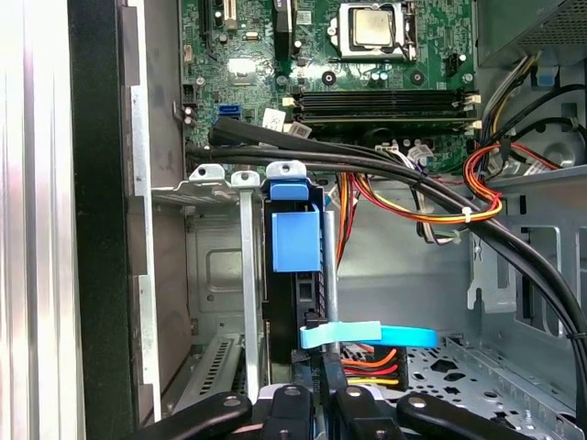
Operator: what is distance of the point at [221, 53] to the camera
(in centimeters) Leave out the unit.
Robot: 29.6
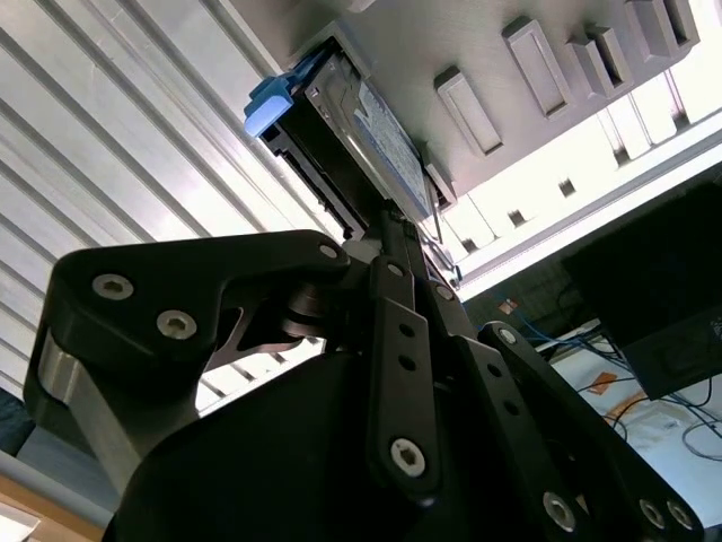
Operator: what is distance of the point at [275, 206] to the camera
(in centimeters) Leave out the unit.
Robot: 32.9
